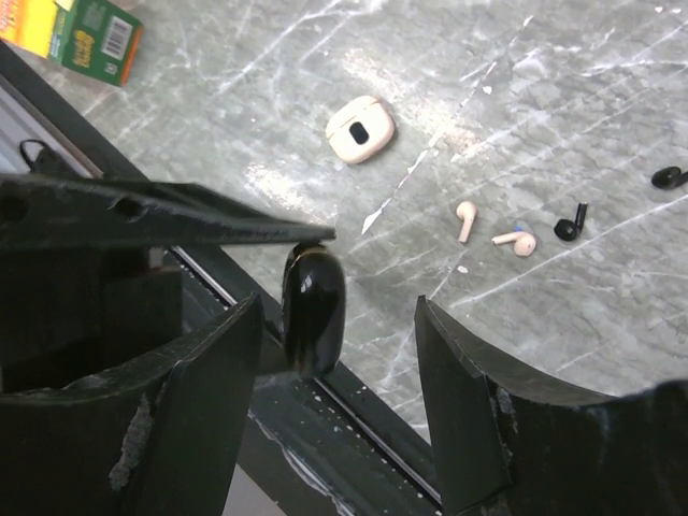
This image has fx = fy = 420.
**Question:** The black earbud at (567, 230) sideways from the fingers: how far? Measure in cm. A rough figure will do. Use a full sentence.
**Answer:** The TCP must translate sideways to align with the black earbud at (567, 230), by 16 cm to the right.

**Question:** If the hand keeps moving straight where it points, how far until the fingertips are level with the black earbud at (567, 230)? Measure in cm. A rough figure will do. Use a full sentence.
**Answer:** Along where the gripper points, the separation between its tips and the black earbud at (567, 230) is 13 cm.

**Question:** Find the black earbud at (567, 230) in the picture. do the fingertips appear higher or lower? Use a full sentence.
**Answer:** The fingertips are lower in the picture.

